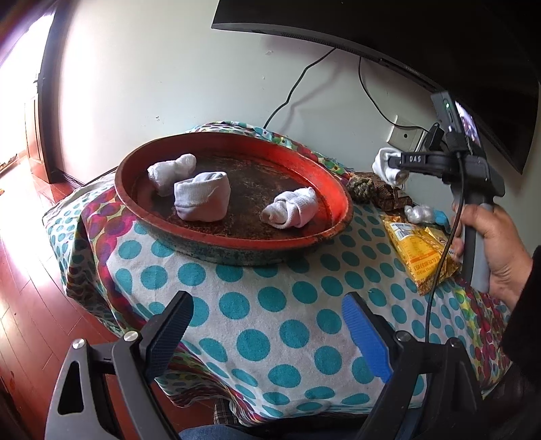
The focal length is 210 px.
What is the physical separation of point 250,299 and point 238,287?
0.015 meters

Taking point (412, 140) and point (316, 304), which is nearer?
point (316, 304)

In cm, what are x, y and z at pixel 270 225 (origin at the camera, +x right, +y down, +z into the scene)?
(0.3, -0.9, 24.4)

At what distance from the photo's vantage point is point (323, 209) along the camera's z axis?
0.306 metres

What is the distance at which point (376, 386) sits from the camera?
11.8 centimetres

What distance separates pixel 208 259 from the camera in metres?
0.177

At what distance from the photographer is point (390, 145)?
450mm

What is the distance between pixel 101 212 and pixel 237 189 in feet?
0.623

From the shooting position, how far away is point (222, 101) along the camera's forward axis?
0.517 metres

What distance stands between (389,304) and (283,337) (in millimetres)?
128

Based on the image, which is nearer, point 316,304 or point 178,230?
point 178,230

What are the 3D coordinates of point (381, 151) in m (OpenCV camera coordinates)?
(0.173, -0.124, 0.264)

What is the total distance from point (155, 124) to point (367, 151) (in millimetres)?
721

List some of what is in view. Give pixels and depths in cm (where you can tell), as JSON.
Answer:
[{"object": "screen", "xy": [406, 41]}, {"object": "yellow snack packet", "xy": [418, 250], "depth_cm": 24.0}, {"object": "brown woven basket", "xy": [387, 195], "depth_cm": 36.9}, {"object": "round red tray", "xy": [338, 190], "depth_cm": 30.4}]

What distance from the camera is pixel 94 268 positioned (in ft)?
0.820

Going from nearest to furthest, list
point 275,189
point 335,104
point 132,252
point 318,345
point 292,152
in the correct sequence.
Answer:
point 318,345 → point 132,252 → point 275,189 → point 292,152 → point 335,104

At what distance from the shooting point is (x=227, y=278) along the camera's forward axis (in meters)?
0.174

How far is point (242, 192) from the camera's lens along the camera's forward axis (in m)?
0.288
